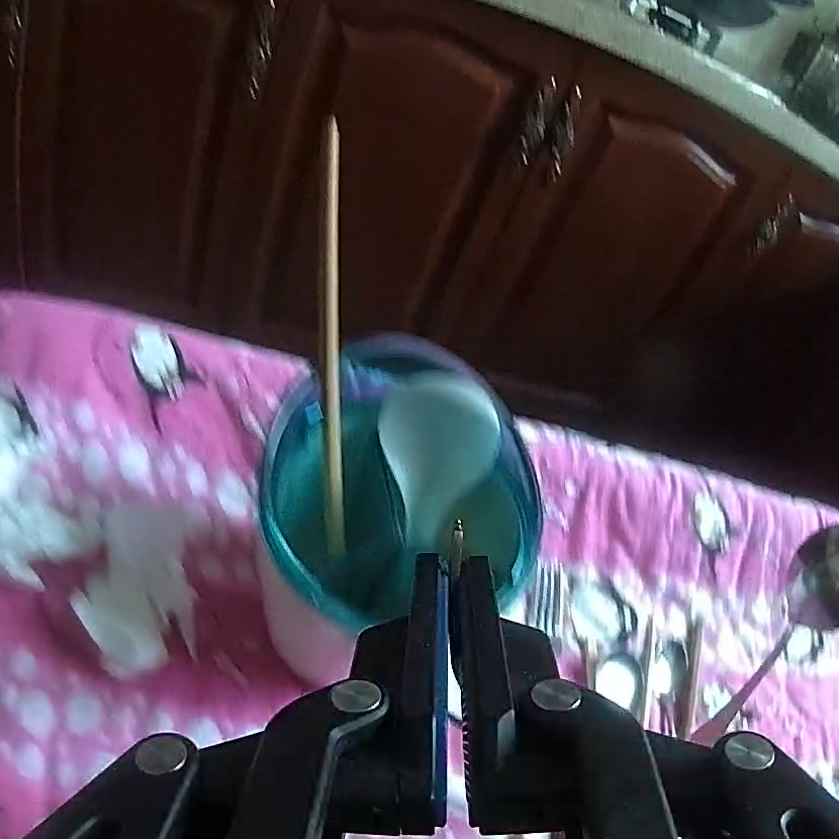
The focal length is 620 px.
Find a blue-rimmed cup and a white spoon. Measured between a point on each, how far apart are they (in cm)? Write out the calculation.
Blue-rimmed cup: at (400, 501), depth ~ 28.3 cm
White spoon: at (441, 441), depth ~ 28.4 cm
Gap in the image plane ~ 3.3 cm
Depth gap = 28.4 - 28.3 = 0.1 cm
Distance = sqrt(gap in the image plane**2 + depth gap**2) = sqrt(3.3**2 + 0.1**2) = 3.3 cm
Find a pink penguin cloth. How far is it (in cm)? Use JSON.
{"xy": [52, 476], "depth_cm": 28.5}
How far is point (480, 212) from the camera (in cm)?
91.1
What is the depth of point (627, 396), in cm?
120.2
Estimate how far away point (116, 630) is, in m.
0.246
